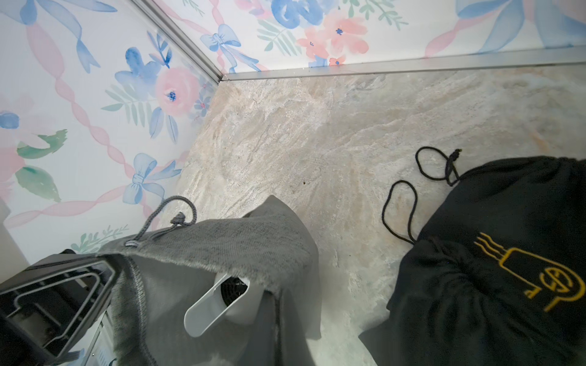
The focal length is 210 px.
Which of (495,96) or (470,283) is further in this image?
(495,96)

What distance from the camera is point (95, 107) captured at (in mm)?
500

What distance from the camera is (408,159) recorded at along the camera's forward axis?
31.6cm

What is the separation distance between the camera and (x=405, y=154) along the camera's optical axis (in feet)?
1.051

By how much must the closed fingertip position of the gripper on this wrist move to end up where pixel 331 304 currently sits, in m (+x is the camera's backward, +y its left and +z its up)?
(-0.211, -0.077, -0.119)

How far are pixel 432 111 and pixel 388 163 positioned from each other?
100 mm

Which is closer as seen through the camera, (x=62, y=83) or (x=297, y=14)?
(x=297, y=14)

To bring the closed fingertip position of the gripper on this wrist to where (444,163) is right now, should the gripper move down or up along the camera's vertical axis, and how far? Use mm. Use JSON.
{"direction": "up", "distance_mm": 77}

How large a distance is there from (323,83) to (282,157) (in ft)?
0.580

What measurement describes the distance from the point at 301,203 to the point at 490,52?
341mm

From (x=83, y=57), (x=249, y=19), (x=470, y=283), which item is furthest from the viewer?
(x=83, y=57)

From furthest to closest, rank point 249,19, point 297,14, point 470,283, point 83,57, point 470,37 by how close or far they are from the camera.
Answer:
point 83,57, point 249,19, point 297,14, point 470,37, point 470,283

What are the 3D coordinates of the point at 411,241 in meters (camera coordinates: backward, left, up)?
(-0.280, -0.181, -0.075)

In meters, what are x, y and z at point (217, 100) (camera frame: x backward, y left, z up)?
(-0.634, 0.193, 0.238)

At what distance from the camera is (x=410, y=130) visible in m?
0.328

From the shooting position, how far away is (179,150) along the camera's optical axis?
676 mm

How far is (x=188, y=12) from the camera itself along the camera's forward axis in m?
0.487

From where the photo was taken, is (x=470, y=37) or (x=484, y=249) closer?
(x=484, y=249)

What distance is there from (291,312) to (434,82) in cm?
40.4

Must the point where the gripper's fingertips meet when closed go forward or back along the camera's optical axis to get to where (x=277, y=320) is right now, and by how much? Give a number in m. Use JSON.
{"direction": "back", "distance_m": 0.019}

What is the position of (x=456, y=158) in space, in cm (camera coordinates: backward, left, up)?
(-28.5, -24.6, 3.2)

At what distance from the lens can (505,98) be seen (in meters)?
0.280

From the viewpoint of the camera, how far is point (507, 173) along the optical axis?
0.673 feet

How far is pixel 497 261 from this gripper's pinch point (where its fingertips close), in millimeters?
212

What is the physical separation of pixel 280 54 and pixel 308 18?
0.378ft

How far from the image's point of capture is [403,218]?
295 mm

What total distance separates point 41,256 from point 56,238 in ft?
0.150
